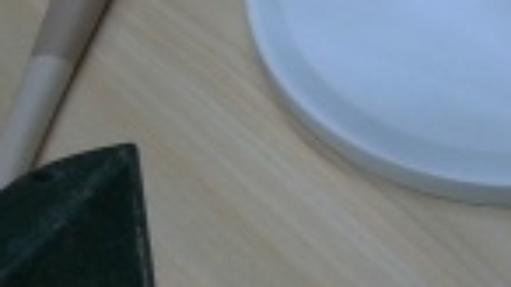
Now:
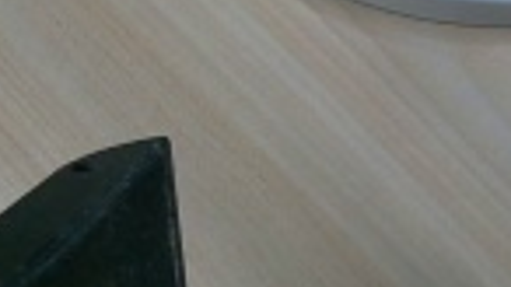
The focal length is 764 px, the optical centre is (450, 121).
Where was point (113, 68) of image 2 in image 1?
[242, 261]
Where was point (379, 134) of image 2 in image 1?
out of view
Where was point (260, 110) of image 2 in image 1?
out of view
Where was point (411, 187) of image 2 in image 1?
out of view
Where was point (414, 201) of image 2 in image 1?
out of view
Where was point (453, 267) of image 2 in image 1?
out of view
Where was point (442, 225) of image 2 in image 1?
out of view
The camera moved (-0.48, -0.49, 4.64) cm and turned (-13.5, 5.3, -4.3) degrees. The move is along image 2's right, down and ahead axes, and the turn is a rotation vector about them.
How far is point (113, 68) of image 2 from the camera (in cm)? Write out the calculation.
Same point in image 1: (242, 261)
Lens distortion: small
Corrected for the turn = (242, 261) rotated by (13.5, -5.3, 4.3) degrees = (164, 62)
Disparity in x = 164 - 113 = 51 px
Pixels from centre = 164 - 450 = -286 px
Depth = (focal length * move right - pixels from centre * move ahead) / disparity = (764 * (-0.48) - (-286) * 4.64) / 51 = (-366.72 - (-1327.04)) / 51 = 960.32 / 51 = 18.8 cm
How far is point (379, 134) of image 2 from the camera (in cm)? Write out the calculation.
Same point in image 1: out of view, so can't triangulate
Estimated depth: about 18.1 cm
